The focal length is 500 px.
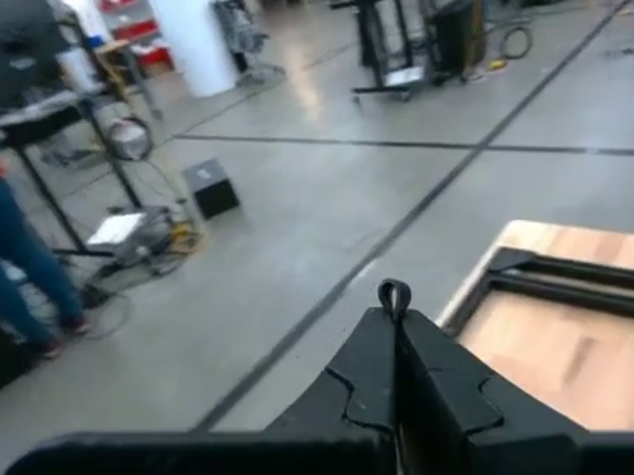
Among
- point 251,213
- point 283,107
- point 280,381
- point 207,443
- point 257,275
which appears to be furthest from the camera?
point 283,107

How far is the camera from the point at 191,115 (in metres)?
5.48

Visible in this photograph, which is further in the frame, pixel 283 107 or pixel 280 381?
pixel 283 107

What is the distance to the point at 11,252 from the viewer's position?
2236 millimetres

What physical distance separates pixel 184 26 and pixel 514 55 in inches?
132.70

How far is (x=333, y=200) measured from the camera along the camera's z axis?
118.36 inches

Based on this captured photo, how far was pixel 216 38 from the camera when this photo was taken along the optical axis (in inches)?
216.00

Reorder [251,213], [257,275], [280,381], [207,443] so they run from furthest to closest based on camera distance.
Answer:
1. [251,213]
2. [257,275]
3. [280,381]
4. [207,443]

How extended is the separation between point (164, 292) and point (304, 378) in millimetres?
1157

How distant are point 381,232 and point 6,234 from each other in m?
1.70

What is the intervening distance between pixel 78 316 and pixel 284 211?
4.146ft

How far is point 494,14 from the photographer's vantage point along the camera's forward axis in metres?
4.82

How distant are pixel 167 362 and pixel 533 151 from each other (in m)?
2.26

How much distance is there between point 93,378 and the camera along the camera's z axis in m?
2.24

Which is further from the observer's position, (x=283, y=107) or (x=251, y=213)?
(x=283, y=107)

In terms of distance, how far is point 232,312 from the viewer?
7.706 feet

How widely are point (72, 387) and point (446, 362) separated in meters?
2.49

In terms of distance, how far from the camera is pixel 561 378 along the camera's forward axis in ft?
1.78

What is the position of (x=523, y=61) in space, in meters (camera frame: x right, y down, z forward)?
(1.759, -1.496, 4.103)

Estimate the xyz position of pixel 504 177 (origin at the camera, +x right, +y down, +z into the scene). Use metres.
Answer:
(1.031, -0.326, 2.647)

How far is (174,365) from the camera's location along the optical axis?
214.6 cm

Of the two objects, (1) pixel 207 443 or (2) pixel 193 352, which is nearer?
(1) pixel 207 443

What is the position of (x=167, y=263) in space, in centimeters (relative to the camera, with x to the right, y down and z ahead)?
(-86.9, 15.3, 295.5)
